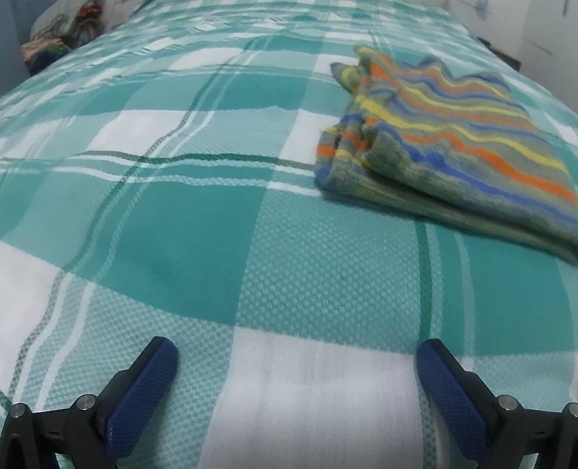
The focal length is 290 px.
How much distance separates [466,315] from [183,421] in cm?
11.1

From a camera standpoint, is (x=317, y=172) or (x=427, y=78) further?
(x=427, y=78)

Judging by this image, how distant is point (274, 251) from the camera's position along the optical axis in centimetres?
11.5

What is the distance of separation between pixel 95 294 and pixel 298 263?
88 millimetres

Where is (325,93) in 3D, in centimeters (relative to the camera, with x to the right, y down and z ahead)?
(3.0, -12.2, 22.5)

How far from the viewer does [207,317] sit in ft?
0.316

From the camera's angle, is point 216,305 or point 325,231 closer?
point 216,305

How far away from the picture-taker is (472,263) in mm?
112

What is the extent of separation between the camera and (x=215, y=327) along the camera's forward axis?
0.094 m

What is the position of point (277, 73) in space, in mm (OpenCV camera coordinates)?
(-12, -162, 257)

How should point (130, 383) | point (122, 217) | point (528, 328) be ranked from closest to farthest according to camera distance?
1. point (130, 383)
2. point (528, 328)
3. point (122, 217)

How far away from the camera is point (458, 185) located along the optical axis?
0.123 metres

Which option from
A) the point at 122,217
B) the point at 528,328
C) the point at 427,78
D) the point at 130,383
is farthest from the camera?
the point at 427,78

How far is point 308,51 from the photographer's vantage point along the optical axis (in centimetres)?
32.3

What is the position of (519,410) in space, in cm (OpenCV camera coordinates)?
(6.3, 4.6, 4.8)

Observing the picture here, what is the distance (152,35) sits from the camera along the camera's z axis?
1.876ft

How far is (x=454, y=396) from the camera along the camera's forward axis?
0.213ft

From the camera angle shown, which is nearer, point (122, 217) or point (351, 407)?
point (351, 407)

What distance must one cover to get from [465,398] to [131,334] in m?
0.115

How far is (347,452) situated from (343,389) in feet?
0.069

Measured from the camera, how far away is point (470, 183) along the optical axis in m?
0.124

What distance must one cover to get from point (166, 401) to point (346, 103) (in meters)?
0.227

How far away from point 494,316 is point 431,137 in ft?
0.330
